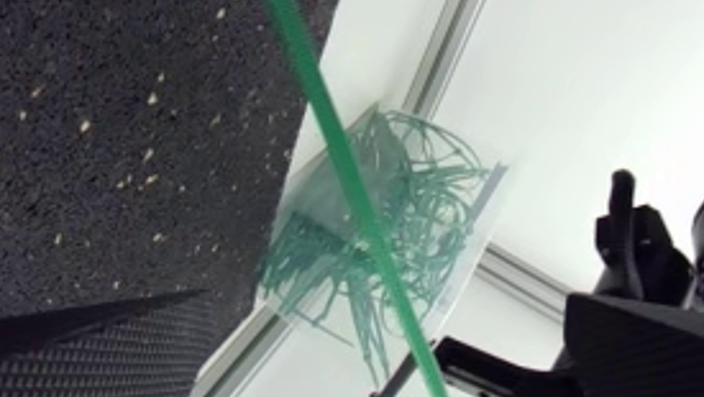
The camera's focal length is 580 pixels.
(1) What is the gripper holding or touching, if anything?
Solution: It appears to be holding a long, thin green strip.
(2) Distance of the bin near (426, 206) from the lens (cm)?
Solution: Around 52 centimeters.
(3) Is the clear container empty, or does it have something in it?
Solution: It has a tangle of thin strands in it.
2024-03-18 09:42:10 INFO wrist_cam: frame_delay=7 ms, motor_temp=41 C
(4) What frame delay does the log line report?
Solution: The log line reports a frame delay of 7 ms.
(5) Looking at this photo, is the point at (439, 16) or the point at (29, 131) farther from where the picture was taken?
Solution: The point at (439, 16).
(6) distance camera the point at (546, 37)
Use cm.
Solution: Around 69 centimeters.
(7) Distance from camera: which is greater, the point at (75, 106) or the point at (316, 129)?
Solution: The point at (316, 129).
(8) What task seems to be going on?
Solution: The robot seems to be moving green strips into or out of a clear container.
